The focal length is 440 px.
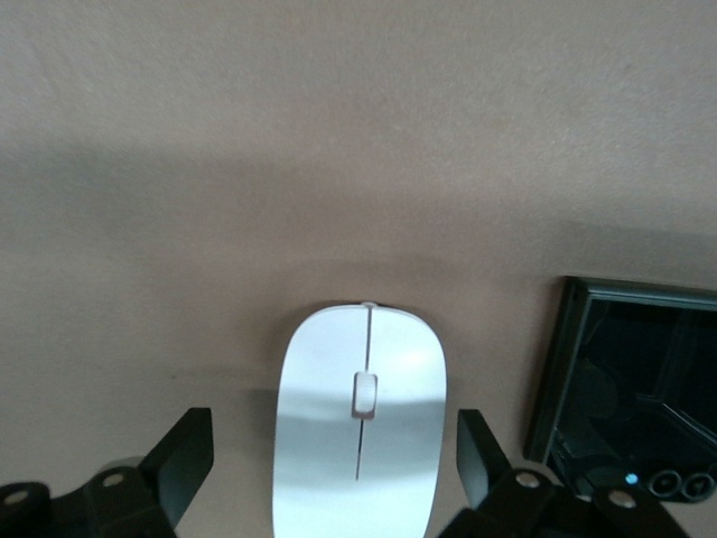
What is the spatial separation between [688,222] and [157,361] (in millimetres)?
196

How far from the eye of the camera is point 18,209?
14.2 centimetres

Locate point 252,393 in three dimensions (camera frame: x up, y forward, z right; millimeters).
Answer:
(-45, 162, -41)

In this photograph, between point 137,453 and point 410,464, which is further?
point 137,453

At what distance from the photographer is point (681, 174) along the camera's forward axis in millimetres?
147

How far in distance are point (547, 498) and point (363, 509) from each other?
0.226 feet

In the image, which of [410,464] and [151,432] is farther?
[151,432]

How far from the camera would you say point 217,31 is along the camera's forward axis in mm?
131

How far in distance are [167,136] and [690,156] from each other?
0.571ft

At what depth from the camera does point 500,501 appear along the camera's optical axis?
0.10 metres

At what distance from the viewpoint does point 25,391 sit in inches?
6.24

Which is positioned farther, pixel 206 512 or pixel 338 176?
pixel 206 512

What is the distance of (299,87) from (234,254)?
59 millimetres

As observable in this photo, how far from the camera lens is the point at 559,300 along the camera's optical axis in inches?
6.19

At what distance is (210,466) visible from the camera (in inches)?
5.99

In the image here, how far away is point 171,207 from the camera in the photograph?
0.472 feet

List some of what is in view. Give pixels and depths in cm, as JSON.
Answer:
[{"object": "phone", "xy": [629, 387], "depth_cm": 15.7}, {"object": "white mouse", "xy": [361, 432], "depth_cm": 14.1}]

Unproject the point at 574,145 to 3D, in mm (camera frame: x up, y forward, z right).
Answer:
(43, 144, 71)
